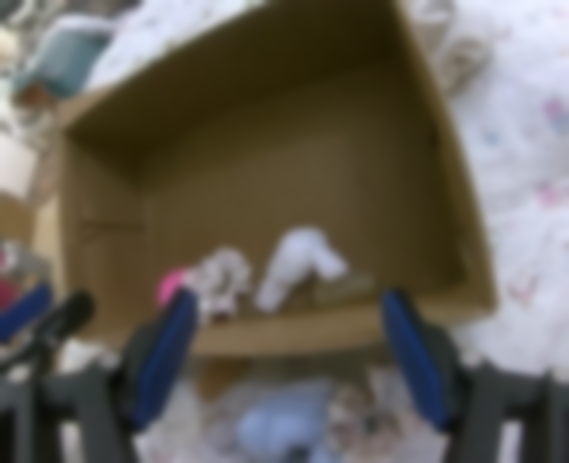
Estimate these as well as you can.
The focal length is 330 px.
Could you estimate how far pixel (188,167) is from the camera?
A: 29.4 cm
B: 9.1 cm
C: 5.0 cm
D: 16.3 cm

A

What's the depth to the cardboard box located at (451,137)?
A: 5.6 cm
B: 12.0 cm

B

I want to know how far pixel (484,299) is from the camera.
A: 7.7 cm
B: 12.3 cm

B

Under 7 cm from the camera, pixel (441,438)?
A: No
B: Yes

A

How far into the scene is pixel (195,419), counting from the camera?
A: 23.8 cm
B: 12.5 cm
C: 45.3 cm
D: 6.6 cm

A

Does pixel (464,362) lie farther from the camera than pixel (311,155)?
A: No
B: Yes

A

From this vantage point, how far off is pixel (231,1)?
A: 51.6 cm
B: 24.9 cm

A

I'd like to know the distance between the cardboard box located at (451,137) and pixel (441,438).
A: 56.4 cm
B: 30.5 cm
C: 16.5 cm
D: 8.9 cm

C

